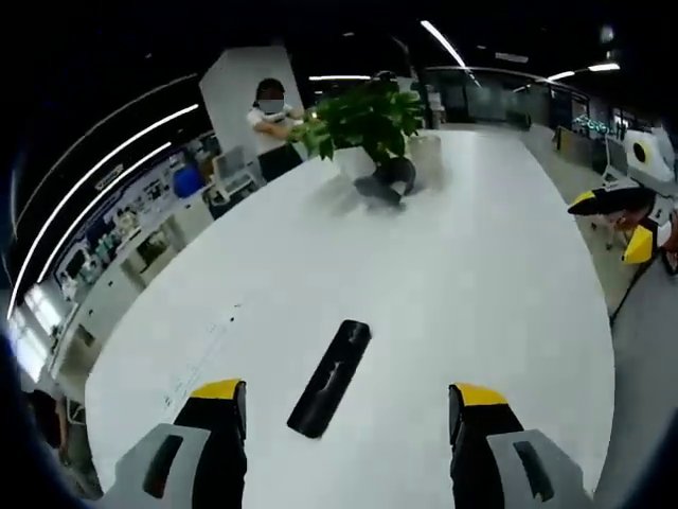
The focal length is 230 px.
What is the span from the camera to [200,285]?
0.461 metres

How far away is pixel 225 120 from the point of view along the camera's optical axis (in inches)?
82.83

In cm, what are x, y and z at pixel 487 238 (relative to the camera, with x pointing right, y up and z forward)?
(24.5, 6.2, 34.2)

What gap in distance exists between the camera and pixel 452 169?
0.605m

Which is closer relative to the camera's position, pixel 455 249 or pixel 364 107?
pixel 455 249

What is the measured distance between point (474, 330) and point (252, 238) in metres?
0.546

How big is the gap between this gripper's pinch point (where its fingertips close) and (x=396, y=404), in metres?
0.123

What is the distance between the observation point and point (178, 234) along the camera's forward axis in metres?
1.890

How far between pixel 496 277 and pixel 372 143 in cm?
41.6

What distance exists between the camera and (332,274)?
37.1cm

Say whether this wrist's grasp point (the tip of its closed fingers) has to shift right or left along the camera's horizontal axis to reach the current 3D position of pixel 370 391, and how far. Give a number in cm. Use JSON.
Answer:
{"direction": "right", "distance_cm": 2.4}

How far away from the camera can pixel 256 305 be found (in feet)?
1.180

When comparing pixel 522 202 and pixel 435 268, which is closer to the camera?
pixel 435 268

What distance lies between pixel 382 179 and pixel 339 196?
13.8 centimetres

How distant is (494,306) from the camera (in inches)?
9.69

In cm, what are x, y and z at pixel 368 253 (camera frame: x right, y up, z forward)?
(3.2, 3.3, 38.6)

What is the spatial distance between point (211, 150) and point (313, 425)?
526.2 cm

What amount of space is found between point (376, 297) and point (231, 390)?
0.249m

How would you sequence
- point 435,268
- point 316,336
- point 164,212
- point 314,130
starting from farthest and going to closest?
1. point 164,212
2. point 314,130
3. point 435,268
4. point 316,336

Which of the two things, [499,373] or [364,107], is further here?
[364,107]

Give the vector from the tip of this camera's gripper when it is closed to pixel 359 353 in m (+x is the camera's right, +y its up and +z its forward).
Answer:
(0.014, -0.043, 0.126)

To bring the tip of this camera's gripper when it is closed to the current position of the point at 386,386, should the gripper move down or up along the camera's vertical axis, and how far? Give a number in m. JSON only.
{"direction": "down", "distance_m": 0.071}

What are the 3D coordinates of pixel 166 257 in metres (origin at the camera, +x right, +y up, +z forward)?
(-2.432, 0.211, 2.245)

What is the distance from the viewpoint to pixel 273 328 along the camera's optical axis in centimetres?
31.4

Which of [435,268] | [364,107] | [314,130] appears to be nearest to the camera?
[435,268]

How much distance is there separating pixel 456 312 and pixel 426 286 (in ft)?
0.194

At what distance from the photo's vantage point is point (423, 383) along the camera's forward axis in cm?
20.8
